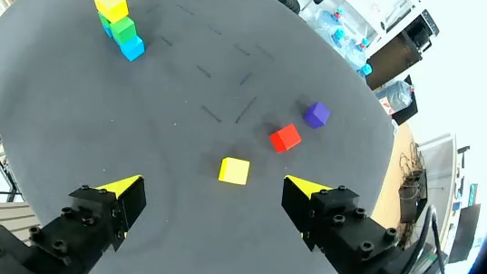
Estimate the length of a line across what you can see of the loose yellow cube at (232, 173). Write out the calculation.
True span ≈ 3.3 cm
Edge pixels: (231, 183), (236, 157)
Span in pixels = sqrt((236 - 231)^2 + (183 - 157)^2) = 26 px
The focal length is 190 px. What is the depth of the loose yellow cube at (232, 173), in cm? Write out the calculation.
Depth = focal length * true span / span in pixels = 190 * 3.3 / 26 = 24.1 cm
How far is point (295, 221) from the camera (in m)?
0.087
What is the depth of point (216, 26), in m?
0.339
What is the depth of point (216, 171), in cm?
25.6
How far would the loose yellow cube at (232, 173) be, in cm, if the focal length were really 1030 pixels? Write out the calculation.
Depth = focal length * true span / span in pixels = 1030 * 3.3 / 26 = 130.7 cm
